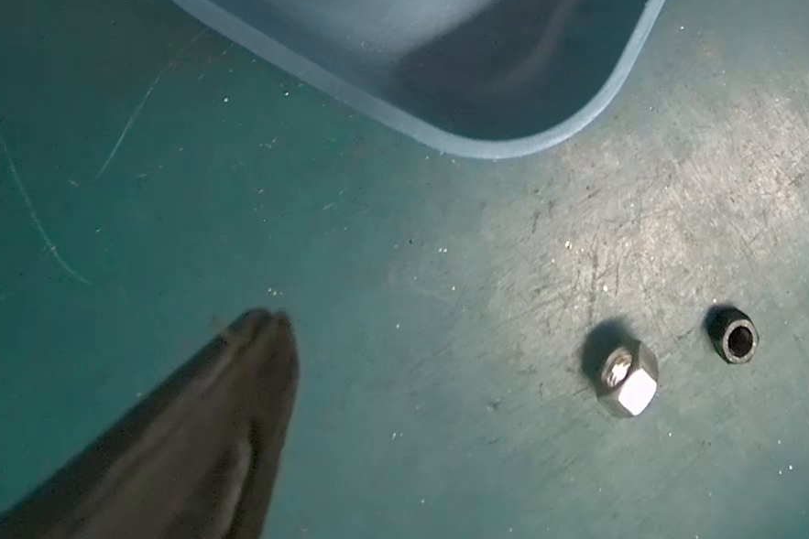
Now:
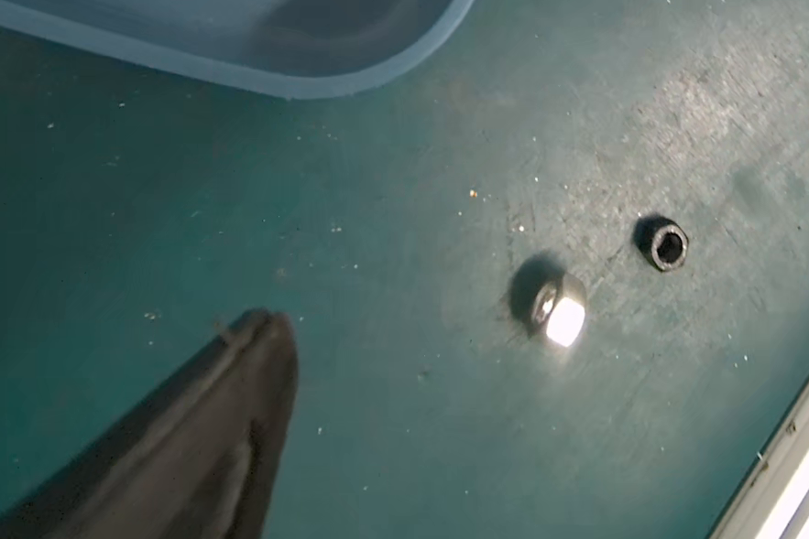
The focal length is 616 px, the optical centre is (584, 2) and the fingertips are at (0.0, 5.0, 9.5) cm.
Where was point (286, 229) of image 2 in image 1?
[400, 239]
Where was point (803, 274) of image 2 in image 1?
out of view
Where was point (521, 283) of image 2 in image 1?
[595, 341]
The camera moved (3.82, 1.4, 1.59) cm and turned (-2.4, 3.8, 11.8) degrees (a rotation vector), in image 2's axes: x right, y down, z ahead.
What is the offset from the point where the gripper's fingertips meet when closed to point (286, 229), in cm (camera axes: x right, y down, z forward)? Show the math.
Same point in image 1: (400, 239)
Lens distortion: small
With the camera's turn undone = (400, 239) rotated by (2.4, -3.8, -11.8) degrees = (409, 251)
Disparity in x = 409 - 286 = 123 px
Pixels from centre = 409 - 584 = -175 px
Depth = (focal length * move right - pixels from centre * move ahead) / disparity = (616 * 3.82 - (-175) * 1.59) / 123 = (2353.12 - (-278.25)) / 123 = 2631.37 / 123 = 21.4 cm
Right of the camera ≈ -10.3 cm
Down from the camera ≈ 7.4 cm
From the fingertips = (right, down, depth) - fingertips = (-10.3, 7.4, 21.4) - (0.0, 5.0, 9.5) = (-10.3, 2.4, 11.9) cm
If I closed now, would that point be between the fingertips? no
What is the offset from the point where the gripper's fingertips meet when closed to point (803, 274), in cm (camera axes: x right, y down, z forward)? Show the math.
Same point in image 1: out of view, so can't triangulate
Depth ≈ 28.8 cm
Right of the camera ≈ 10.3 cm
Down from the camera ≈ 12.0 cm
From the fingertips = (right, down, depth) - fingertips = (10.3, 12.0, 28.8) - (0.0, 5.0, 9.5) = (10.3, 7.0, 19.3) cm
If I closed now, would that point be between the fingertips? no
